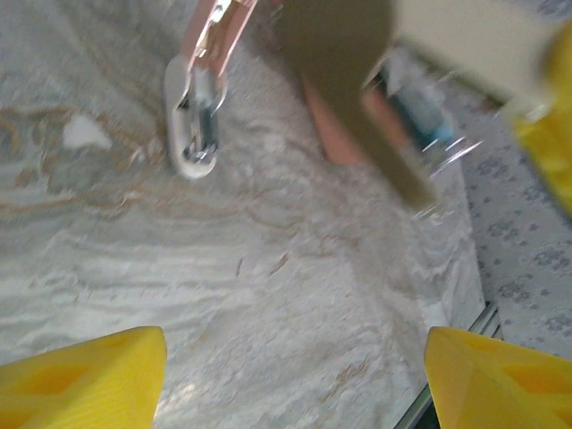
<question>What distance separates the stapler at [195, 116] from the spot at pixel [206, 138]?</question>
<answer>Roughly 1.4 cm.</answer>
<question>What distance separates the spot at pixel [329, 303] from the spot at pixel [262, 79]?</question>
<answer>Roughly 18.9 cm.</answer>
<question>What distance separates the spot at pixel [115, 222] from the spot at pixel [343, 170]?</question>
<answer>Roughly 21.5 cm.</answer>
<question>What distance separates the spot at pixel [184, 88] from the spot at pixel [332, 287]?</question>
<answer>Roughly 19.6 cm.</answer>
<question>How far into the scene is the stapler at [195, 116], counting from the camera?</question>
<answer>About 20.0 cm from the camera.</answer>
